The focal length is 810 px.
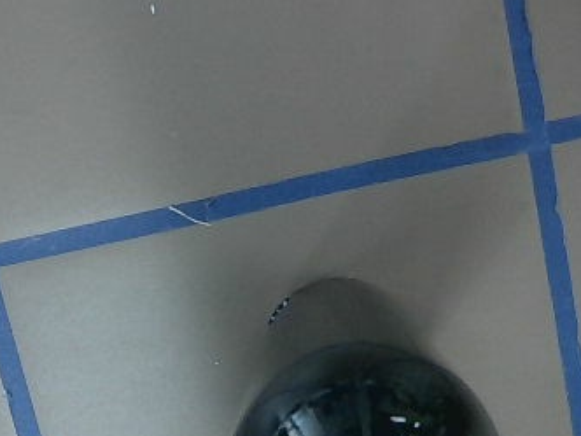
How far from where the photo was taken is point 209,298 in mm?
350

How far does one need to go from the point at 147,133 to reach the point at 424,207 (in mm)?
120

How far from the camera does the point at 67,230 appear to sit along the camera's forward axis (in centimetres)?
34.8

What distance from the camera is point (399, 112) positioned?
0.343m

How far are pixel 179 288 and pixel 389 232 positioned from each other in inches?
3.68

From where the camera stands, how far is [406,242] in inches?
13.68

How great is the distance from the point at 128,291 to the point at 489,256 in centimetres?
15.6

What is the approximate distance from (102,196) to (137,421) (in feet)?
0.325

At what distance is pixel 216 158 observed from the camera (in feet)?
1.134

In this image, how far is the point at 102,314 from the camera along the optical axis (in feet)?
1.152

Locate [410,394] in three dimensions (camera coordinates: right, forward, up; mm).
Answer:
(29, 194, -43)

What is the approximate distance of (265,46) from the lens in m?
0.342

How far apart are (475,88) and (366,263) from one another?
0.283ft

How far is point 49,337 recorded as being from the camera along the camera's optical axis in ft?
1.155

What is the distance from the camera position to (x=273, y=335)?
1.103 ft

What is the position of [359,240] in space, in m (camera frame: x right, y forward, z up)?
(0.030, 0.347, -0.010)

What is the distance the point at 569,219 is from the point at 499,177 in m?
0.036

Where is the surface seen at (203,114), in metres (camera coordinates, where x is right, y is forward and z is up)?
(-0.036, 0.344, 0.043)
